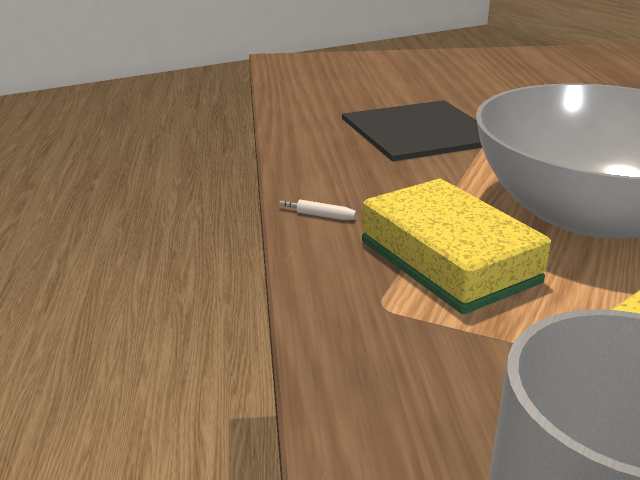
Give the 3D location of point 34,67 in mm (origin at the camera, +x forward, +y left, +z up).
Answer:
(2957, 1150, 695)

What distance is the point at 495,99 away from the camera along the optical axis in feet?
1.641

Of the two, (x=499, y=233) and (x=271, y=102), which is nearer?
(x=499, y=233)

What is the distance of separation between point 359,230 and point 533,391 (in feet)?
0.798

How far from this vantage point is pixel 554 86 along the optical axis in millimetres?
525

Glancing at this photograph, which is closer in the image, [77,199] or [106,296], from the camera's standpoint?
[106,296]

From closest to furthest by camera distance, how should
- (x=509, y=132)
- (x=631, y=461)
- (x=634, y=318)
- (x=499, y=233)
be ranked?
(x=634, y=318) < (x=631, y=461) < (x=499, y=233) < (x=509, y=132)

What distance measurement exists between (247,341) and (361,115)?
975 millimetres

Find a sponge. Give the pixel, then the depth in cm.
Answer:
(455, 244), 38.9 cm

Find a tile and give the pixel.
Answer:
(416, 129)

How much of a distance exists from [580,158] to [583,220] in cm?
12.1

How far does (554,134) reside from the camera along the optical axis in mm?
529

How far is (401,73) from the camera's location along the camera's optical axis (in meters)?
0.759

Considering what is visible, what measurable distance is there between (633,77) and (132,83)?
2.631m

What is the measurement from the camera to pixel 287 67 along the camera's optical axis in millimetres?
778

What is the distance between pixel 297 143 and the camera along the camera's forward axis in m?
0.591

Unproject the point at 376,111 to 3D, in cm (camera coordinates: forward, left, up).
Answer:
(64.2, -4.9, 11.2)

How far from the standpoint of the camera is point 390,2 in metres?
3.651

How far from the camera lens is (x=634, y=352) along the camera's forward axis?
8.91 inches
